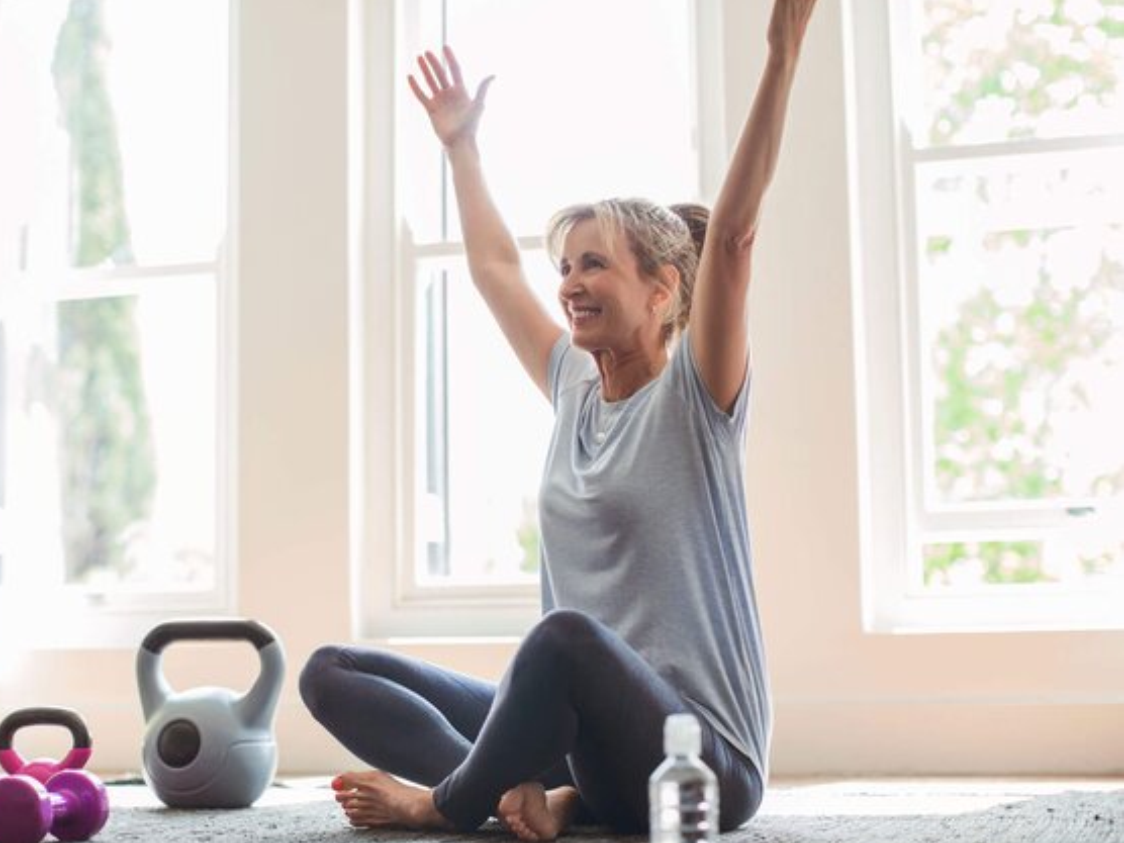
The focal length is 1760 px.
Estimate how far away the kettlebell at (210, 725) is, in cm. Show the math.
Opposite edges: (210, 619), (210, 809)
Actual size ≈ 30.4 cm
Size in the image = 809 - 619 = 190 px
Depth = focal length × actual size / size in the image = 1760 × 30.4 / 190 = 281.6 cm
